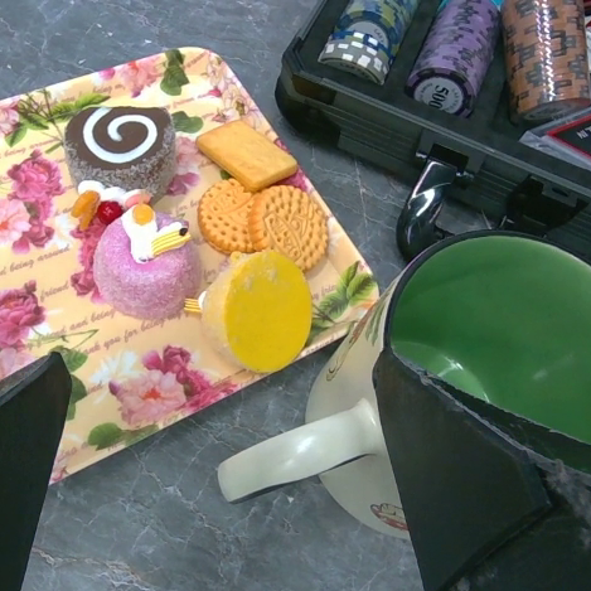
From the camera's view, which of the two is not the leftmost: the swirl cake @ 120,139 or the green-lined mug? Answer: the green-lined mug
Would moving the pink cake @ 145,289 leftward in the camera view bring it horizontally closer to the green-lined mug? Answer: no
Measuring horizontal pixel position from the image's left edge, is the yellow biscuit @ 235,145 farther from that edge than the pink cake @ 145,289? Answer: yes
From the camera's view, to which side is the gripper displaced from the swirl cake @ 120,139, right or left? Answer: right
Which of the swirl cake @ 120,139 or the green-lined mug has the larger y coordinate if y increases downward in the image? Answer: the green-lined mug
